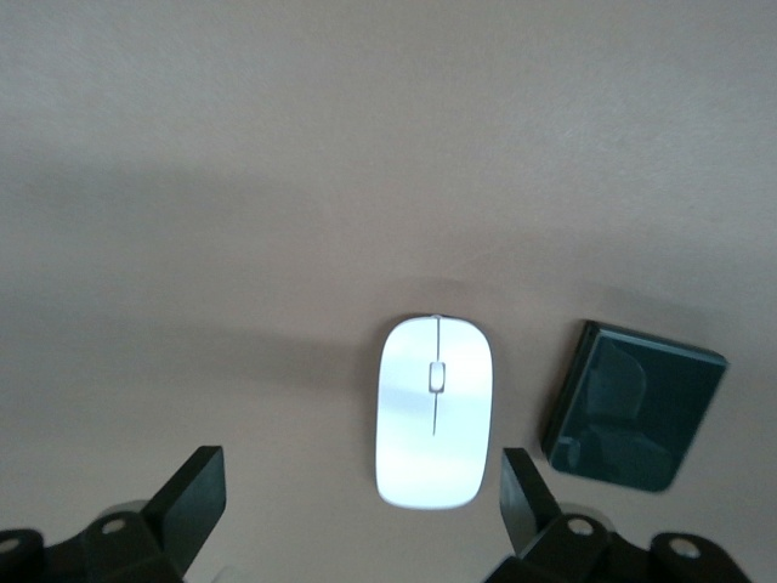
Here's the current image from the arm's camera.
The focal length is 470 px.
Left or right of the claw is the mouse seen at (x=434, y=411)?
For the mouse seen at (x=434, y=411), it's right.

